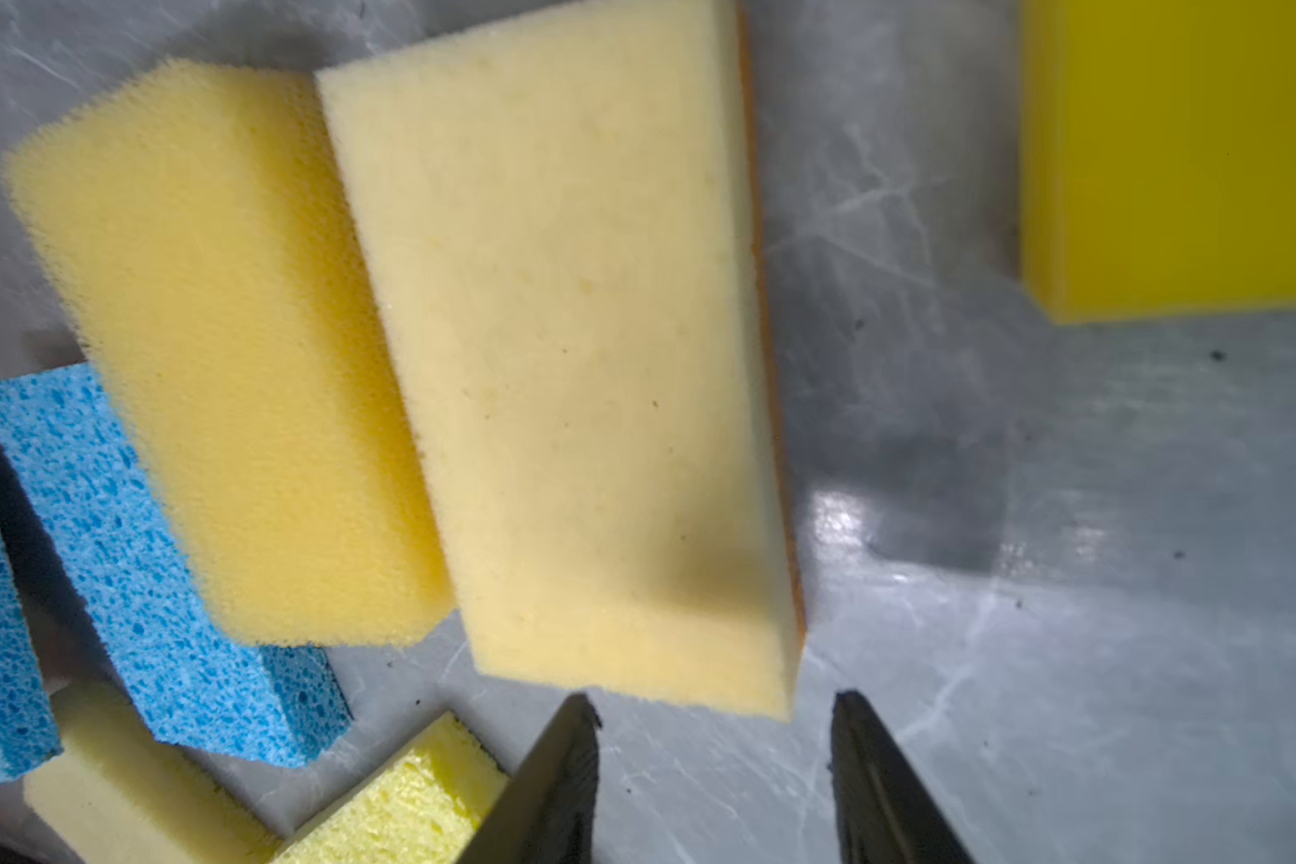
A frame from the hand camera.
**Question:** If one person said the pale tan sponge at 540,145 is left of the yellow sponge at 132,804 and another said the yellow sponge at 132,804 is left of the pale tan sponge at 540,145, which claim would be wrong, the second claim or the first claim?
**Answer:** the first claim

**Question:** For someone standing across from the camera and looking straight back at it, is the yellow sponge at 132,804 to the left or right of the pale tan sponge at 540,145?
**Answer:** right

**Question:** Suppose a haze effect is added that grows stronger toward the bottom of the picture; which of the pale tan sponge at 540,145 or the yellow sponge at 132,804 looks hazier?
**Answer:** the yellow sponge

